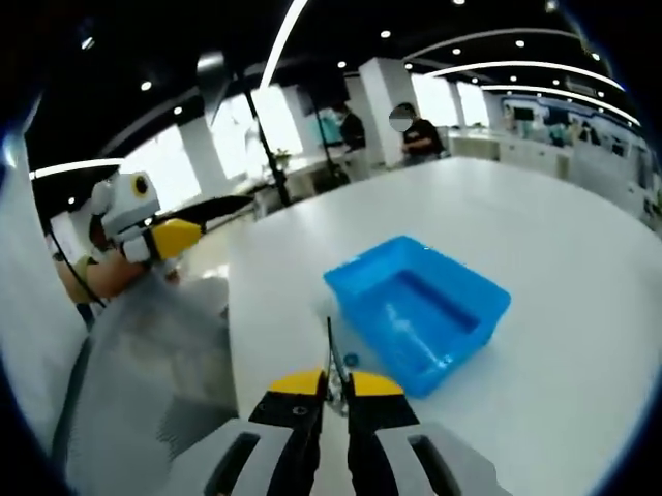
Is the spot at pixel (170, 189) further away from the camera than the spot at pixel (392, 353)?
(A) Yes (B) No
(A) Yes
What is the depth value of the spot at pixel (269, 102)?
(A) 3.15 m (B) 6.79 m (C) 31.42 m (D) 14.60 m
(A) 3.15 m
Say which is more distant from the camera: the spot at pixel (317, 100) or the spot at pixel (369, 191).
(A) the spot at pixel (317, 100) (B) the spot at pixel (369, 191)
(A) the spot at pixel (317, 100)
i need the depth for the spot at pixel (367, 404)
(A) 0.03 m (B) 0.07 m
(B) 0.07 m
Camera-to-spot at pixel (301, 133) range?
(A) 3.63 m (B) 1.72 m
(A) 3.63 m
